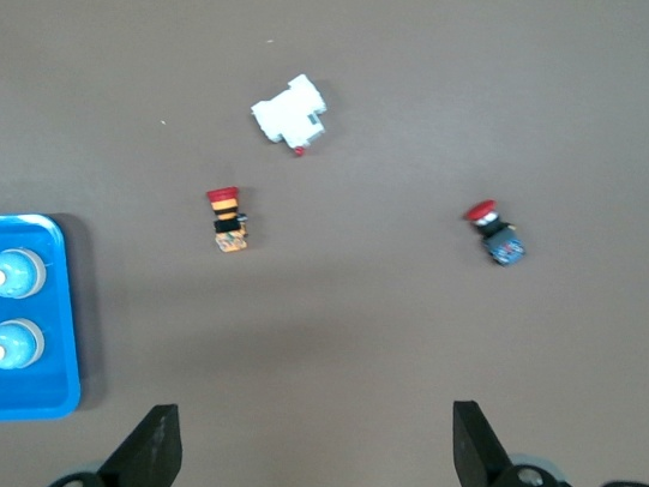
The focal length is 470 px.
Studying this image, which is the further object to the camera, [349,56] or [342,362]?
[342,362]

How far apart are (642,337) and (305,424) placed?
44.9 cm

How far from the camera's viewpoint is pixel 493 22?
0.547 meters

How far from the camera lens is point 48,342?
24.75 inches

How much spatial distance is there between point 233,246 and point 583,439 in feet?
1.695

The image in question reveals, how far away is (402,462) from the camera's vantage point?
61.1 centimetres

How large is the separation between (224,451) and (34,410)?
0.247m

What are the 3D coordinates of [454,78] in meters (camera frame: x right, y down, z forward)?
(0.158, -0.201, 0.557)

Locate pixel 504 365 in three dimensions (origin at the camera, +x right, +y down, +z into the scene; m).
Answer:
(0.232, 0.157, 0.587)

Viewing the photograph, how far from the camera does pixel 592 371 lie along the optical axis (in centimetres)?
57.8

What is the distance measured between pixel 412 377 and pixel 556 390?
187mm

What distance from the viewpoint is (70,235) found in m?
0.614

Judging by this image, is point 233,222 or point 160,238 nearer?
point 233,222

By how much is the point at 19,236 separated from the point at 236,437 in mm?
385

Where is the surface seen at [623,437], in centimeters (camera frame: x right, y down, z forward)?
(39.1, 25.4, 58.4)

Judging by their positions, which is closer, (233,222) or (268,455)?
(233,222)

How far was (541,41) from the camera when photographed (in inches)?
21.41

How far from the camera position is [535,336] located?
58.0 centimetres

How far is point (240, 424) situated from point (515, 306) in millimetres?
391

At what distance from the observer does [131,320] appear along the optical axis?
619 millimetres

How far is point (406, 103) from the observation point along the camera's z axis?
1.853 feet
